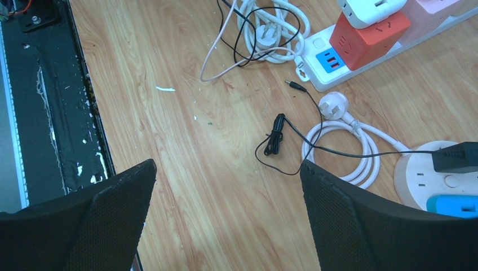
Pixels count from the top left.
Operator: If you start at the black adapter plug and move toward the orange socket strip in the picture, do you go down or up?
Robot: up
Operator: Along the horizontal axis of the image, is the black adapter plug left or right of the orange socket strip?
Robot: right
